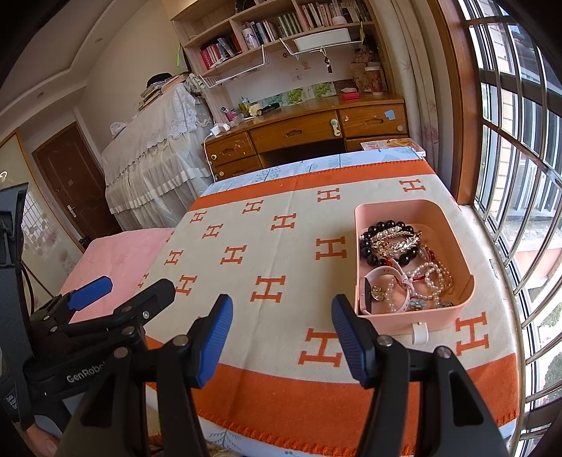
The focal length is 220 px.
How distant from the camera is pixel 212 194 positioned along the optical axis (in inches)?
24.74

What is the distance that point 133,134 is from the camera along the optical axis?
4.413 feet

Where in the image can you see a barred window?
(520, 183)

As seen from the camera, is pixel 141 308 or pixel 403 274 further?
pixel 403 274

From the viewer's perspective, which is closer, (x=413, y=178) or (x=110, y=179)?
(x=413, y=178)

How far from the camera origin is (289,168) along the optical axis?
0.588m

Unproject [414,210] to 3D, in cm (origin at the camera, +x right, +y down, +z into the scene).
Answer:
(19.5, -4.7, 27.2)

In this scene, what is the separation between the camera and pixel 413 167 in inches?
15.62

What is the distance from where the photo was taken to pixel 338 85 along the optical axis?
3.753 ft

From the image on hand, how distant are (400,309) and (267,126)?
1.099m

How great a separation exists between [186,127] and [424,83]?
54.97 inches

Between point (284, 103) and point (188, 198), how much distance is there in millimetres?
986

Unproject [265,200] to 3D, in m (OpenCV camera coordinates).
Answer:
(-0.038, -0.094, 0.484)

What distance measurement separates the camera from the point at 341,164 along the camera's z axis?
1.663 feet

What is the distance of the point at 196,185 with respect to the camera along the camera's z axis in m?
1.316

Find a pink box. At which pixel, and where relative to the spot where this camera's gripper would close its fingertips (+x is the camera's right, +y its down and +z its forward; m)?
(453, 309), offset (0.154, 0.025, 0.011)

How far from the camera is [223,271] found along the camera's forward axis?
0.355m

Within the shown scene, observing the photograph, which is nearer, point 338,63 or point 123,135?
point 338,63

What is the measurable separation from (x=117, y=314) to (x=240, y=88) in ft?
5.698
